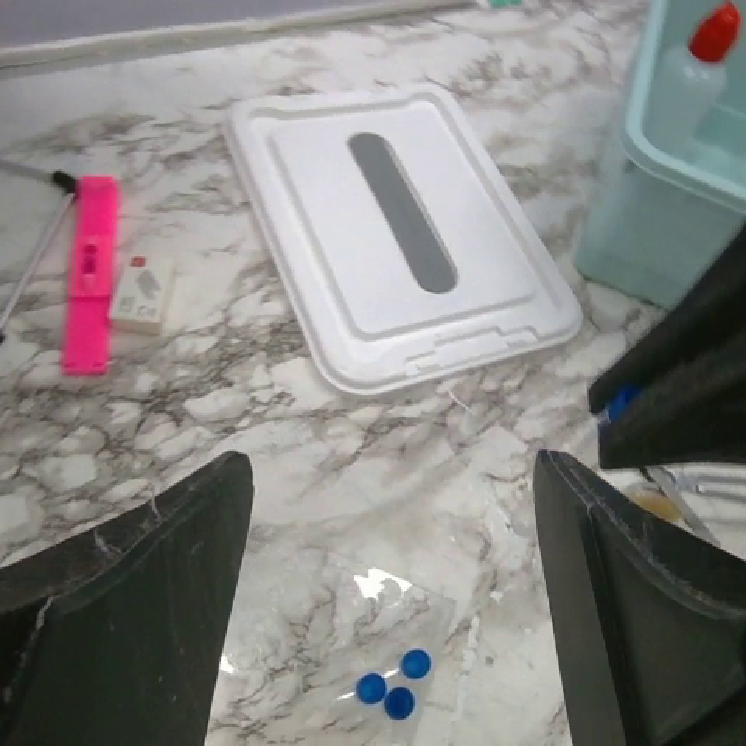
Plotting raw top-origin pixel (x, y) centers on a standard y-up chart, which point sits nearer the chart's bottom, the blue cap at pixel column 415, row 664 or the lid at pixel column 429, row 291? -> the lid
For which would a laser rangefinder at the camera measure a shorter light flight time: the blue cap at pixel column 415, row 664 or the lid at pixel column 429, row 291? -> the blue cap
